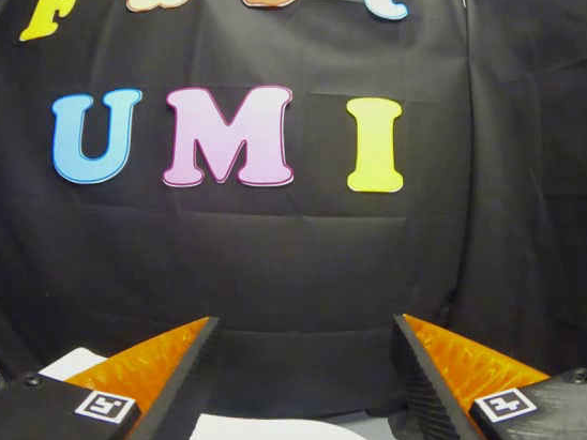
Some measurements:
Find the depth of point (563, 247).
Point (563, 247) sits about 66 cm away.
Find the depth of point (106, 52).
Point (106, 52) sits about 89 cm away.
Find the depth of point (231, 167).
Point (231, 167) sits about 90 cm away.
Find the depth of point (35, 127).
Point (35, 127) sits about 86 cm away.
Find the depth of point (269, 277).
Point (269, 277) sits about 91 cm away.
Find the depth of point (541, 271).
Point (541, 271) sits about 73 cm away.
